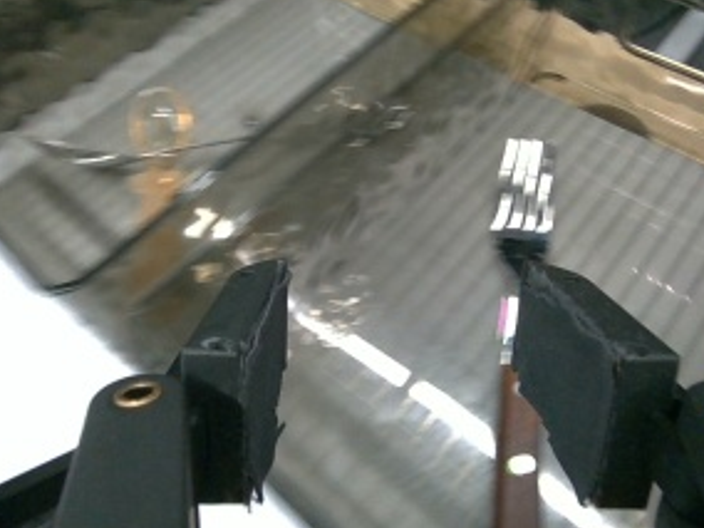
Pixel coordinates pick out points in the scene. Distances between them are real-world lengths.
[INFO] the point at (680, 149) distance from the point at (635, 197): 4.1 cm
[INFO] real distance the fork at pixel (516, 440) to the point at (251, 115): 20.8 cm
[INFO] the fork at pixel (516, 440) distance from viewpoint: 19.2 cm
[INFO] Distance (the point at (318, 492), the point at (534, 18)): 23.8 cm
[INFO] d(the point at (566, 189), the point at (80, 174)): 24.3 cm
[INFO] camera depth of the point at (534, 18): 26.5 cm
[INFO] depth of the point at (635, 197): 25.3 cm
